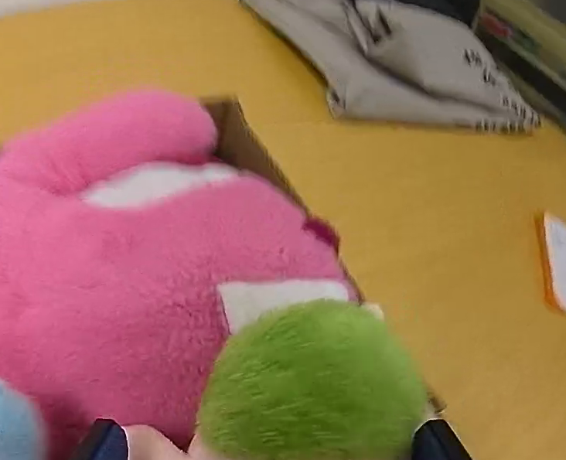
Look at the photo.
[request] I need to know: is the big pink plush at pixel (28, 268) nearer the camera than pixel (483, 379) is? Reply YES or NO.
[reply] YES
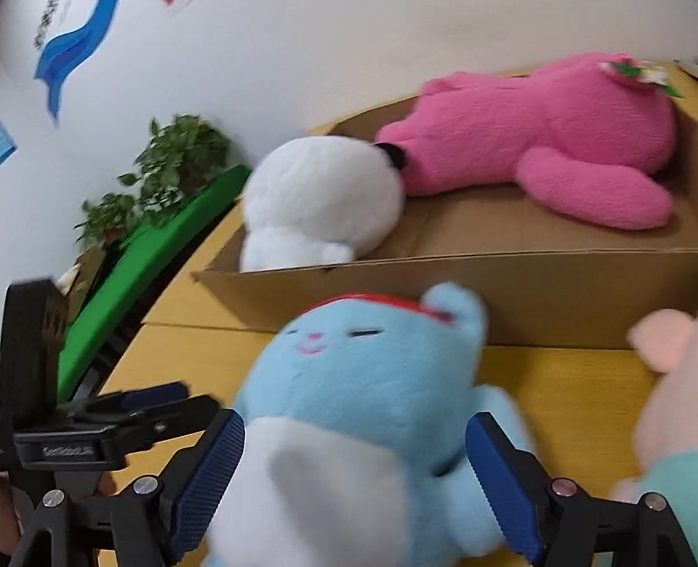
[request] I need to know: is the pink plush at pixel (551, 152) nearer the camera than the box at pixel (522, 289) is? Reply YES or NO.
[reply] NO
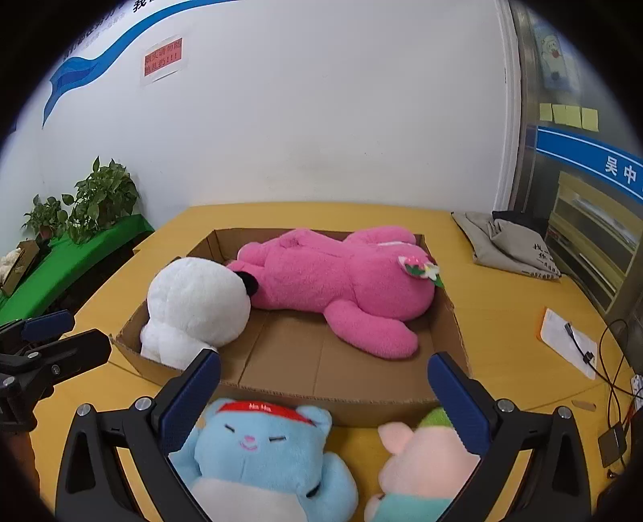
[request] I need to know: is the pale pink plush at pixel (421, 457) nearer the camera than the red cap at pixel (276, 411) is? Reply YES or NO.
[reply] YES
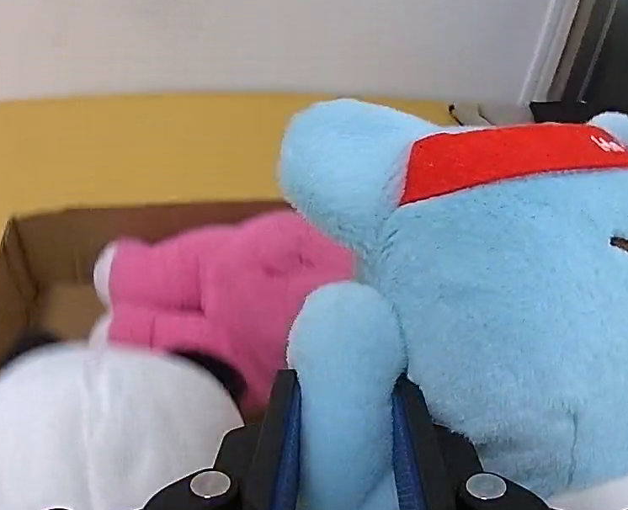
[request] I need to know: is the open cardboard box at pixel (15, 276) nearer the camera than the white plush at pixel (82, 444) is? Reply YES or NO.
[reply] NO
